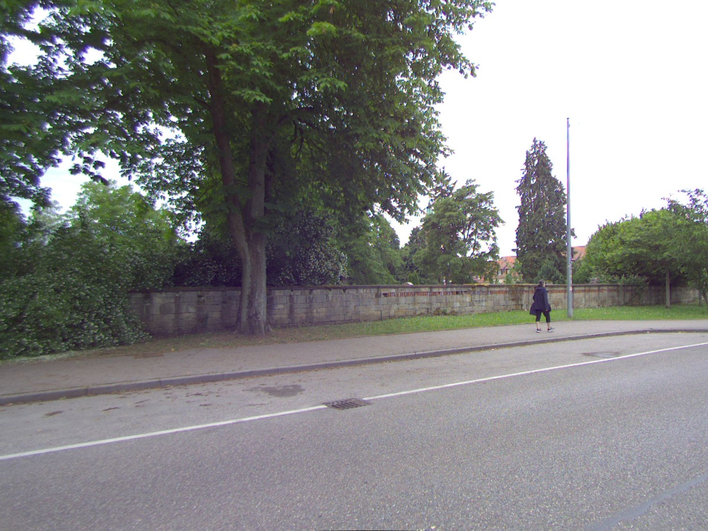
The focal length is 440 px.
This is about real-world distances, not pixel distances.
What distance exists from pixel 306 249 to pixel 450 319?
18.2ft

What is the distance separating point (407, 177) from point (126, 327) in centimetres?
856

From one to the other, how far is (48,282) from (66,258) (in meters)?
0.59

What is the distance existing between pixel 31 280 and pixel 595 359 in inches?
473

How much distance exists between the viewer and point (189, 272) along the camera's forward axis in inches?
574

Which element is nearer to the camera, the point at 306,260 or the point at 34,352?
the point at 34,352

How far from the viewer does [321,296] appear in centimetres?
1549

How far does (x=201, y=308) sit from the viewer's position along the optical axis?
1359cm

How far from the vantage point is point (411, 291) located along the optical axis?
17737mm

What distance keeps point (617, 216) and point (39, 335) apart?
35.1m

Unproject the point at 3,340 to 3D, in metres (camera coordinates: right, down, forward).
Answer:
(-7.07, 1.47, 9.07)

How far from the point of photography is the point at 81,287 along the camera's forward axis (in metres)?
9.87

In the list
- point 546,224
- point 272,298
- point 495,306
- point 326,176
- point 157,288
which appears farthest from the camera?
point 546,224

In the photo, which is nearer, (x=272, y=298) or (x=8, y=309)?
(x=8, y=309)

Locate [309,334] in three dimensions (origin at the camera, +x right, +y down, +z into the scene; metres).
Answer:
(-1.22, 1.86, 12.25)

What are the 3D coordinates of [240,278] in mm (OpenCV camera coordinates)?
(-3264, 364, 12643)

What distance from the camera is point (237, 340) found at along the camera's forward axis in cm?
1097

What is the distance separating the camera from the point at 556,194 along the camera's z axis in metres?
55.2

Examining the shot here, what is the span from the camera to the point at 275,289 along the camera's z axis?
1474 cm

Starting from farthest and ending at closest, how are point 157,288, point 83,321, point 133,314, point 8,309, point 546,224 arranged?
1. point 546,224
2. point 157,288
3. point 133,314
4. point 83,321
5. point 8,309

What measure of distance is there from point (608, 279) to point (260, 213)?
2355cm

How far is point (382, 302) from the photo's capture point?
16780 mm

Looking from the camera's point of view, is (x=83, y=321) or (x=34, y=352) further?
(x=83, y=321)
